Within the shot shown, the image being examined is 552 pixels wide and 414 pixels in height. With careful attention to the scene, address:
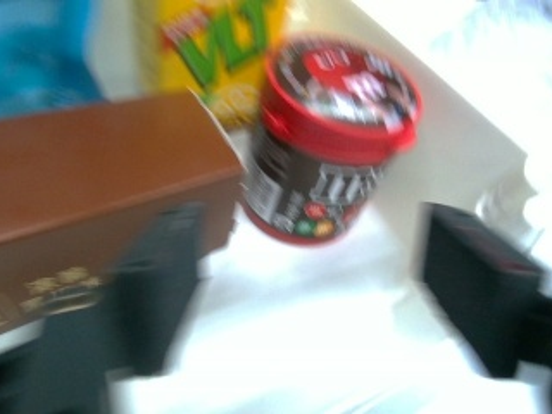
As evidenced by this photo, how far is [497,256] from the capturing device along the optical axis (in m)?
0.070

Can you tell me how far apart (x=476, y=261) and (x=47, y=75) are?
15.5 centimetres

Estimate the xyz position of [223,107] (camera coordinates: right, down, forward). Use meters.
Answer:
(-0.028, -0.053, 0.202)

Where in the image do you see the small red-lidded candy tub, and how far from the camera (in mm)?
(325,137), 133 mm

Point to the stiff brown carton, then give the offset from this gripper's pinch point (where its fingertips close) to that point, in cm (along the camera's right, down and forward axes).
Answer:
[57, 199], offset (-7.3, -1.0, -0.5)

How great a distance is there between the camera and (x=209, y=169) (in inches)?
5.00

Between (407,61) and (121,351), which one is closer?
(121,351)

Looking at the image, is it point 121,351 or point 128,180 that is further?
point 128,180

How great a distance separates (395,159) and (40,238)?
15.2 centimetres

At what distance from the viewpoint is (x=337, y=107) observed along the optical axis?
0.135 metres

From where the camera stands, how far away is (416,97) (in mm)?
150

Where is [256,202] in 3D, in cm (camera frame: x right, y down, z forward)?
(-0.9, -0.2, 17.3)

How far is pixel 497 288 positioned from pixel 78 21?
0.163 metres

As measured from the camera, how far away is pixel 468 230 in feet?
0.265

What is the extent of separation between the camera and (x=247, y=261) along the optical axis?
17.2 centimetres

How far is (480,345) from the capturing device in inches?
2.87

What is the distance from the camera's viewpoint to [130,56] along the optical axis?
8.04 inches

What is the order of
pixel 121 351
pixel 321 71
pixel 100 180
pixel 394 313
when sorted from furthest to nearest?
pixel 394 313
pixel 321 71
pixel 100 180
pixel 121 351

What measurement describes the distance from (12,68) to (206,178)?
0.074m
